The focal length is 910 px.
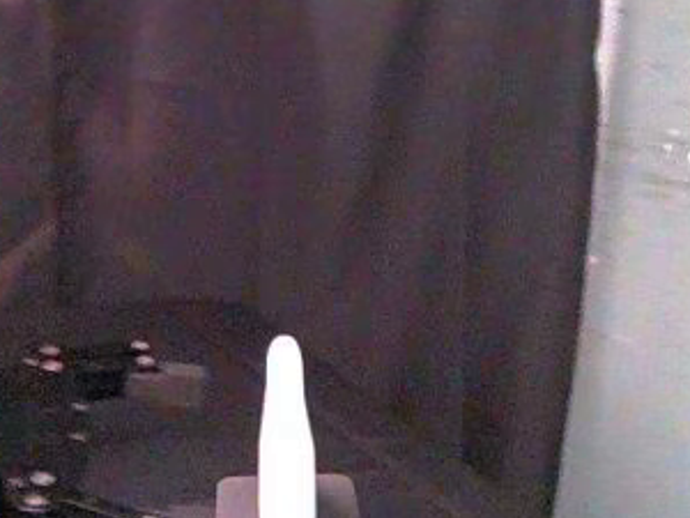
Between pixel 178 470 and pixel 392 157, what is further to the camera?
pixel 392 157

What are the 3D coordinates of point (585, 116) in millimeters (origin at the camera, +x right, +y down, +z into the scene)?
(218, -132, 856)

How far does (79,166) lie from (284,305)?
9.64 inches

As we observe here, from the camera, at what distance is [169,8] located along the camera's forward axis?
2.572ft

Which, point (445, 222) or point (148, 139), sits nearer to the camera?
point (148, 139)

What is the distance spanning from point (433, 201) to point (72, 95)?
35.6cm

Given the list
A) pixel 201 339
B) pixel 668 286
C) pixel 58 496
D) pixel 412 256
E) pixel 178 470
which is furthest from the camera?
pixel 412 256

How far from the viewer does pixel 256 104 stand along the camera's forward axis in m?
0.843

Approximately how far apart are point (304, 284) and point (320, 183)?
103 millimetres

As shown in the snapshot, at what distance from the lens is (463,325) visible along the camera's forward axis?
930 millimetres

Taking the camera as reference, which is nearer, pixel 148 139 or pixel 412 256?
pixel 148 139

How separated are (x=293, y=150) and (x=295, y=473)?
2.399ft

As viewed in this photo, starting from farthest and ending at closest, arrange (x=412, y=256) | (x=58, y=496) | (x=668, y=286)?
(x=412, y=256) > (x=668, y=286) > (x=58, y=496)

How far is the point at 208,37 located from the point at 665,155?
42.0 cm

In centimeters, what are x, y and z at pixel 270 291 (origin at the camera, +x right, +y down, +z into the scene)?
(-7.5, 3.1, 90.2)

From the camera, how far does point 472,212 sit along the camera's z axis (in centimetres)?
90.1

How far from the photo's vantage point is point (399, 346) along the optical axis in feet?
3.065

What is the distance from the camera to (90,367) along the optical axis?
390 millimetres

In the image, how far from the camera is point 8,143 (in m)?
0.763

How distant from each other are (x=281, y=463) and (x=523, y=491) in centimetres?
84.1

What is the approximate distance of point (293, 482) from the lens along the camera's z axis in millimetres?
146

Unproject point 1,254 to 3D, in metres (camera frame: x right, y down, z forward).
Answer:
(-0.311, -0.003, 0.793)

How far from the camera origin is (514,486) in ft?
3.095
